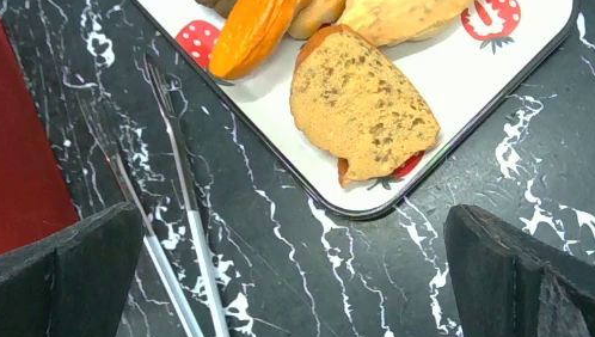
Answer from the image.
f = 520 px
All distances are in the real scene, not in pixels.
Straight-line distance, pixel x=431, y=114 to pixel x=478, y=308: 27.2 cm.
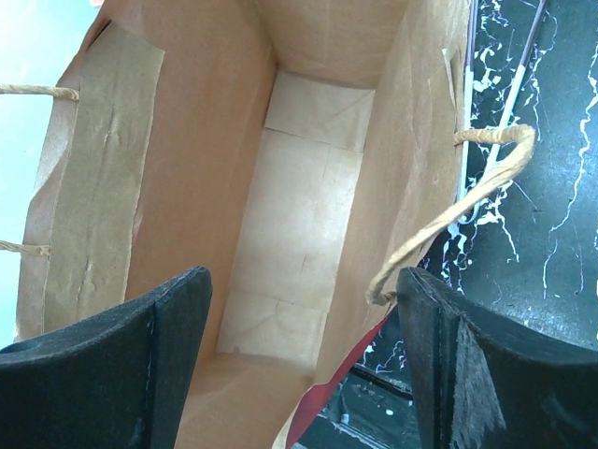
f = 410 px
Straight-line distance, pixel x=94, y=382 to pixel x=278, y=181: 33.8 cm.
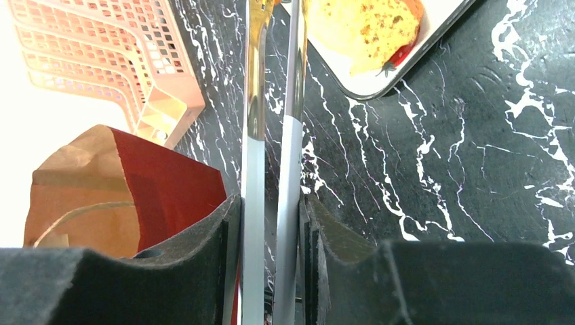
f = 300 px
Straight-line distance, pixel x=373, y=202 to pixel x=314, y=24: 20.6 cm.
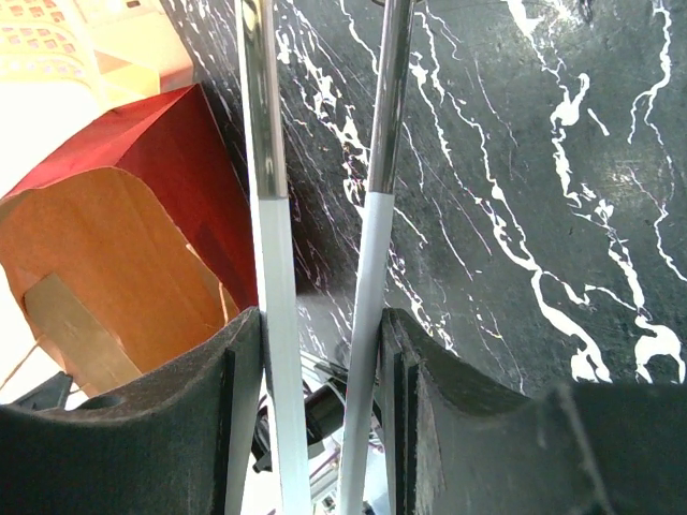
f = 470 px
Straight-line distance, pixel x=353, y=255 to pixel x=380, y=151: 27.9 cm.
